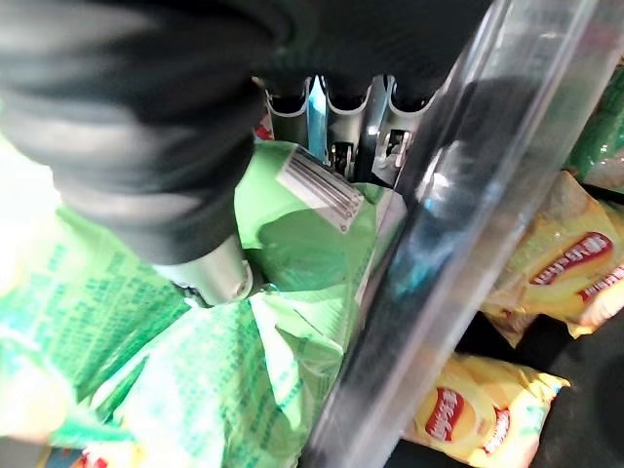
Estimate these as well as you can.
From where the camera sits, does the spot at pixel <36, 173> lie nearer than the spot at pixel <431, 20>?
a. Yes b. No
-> b
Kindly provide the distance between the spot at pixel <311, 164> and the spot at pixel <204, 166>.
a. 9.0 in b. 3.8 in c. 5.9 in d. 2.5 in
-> d
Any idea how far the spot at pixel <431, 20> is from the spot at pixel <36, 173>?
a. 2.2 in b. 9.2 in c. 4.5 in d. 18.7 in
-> c
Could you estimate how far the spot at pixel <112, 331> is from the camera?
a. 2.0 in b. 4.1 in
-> b
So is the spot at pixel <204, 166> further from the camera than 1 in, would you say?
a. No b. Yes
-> b
